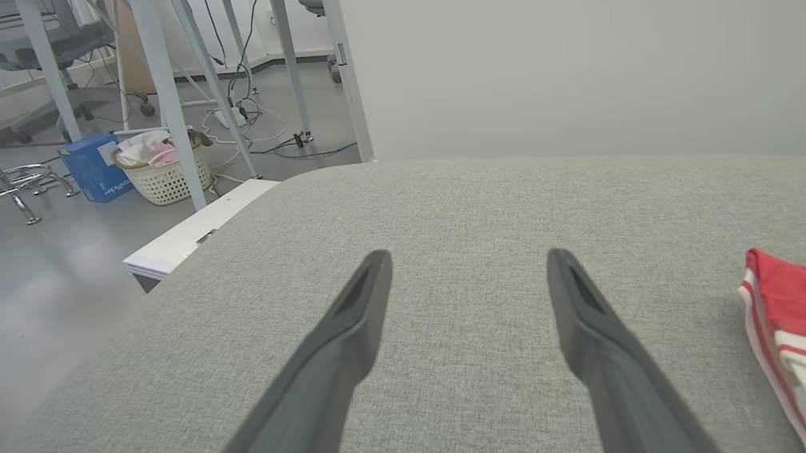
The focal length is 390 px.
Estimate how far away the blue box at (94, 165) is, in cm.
135.9
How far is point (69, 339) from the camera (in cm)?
87.4
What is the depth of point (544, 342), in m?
0.230
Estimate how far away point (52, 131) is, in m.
2.243
